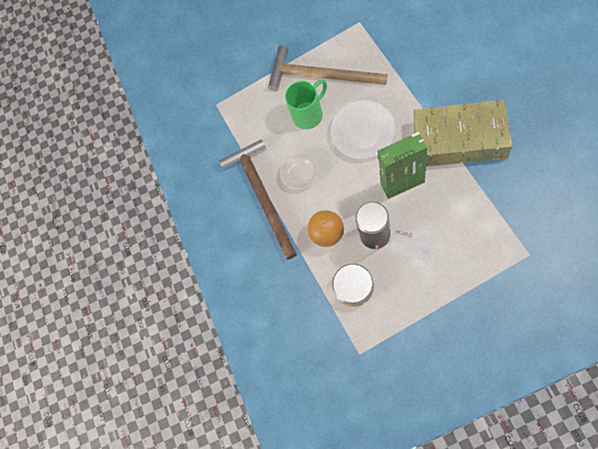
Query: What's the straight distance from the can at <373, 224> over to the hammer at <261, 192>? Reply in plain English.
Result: The distance of the can at <373, 224> from the hammer at <261, 192> is about 29 cm.
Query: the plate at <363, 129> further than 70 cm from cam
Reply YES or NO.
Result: YES
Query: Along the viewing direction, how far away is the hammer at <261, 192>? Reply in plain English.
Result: The estimated depth of the hammer at <261, 192> from the camera is 137 cm.
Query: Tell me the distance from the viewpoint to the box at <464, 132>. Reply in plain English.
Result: The distance from the camera to the box at <464, 132> is 129 cm.
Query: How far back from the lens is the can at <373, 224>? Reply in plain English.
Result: Relative to the camera, the can at <373, 224> sits at a depth of 120 cm.
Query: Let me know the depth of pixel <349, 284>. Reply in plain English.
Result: The estimated depth of pixel <349, 284> from the camera is 126 cm.
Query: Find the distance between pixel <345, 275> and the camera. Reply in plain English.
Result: In camera coordinates, pixel <345, 275> has a depth of 127 cm.
